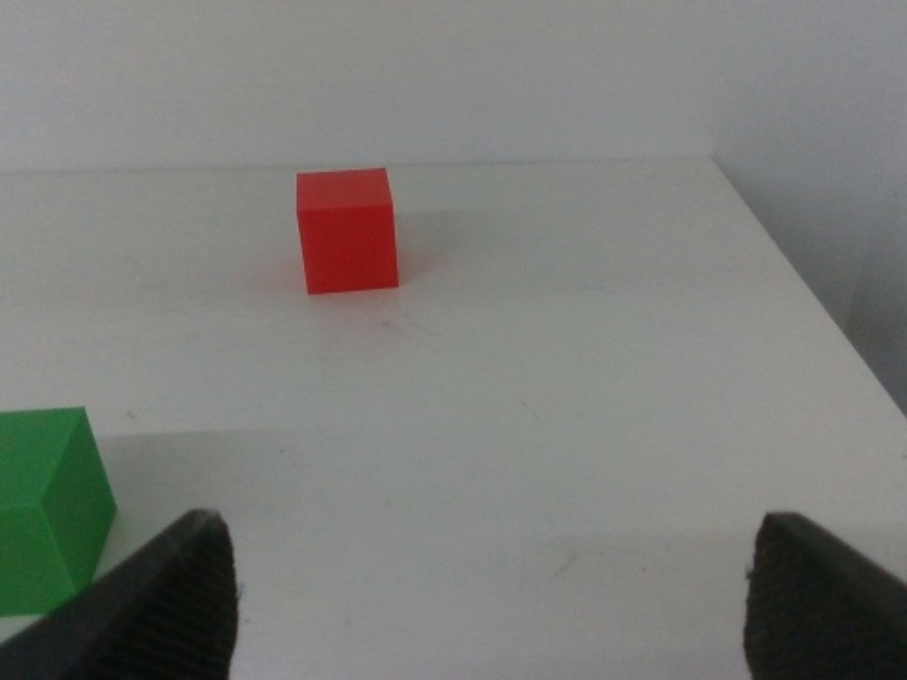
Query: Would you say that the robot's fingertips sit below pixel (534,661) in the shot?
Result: no
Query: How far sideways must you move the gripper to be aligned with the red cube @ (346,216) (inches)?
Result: 2.5 in left
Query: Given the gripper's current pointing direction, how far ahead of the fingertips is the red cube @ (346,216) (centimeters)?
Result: 35.0 cm
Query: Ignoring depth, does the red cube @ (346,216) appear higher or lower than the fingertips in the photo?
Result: higher
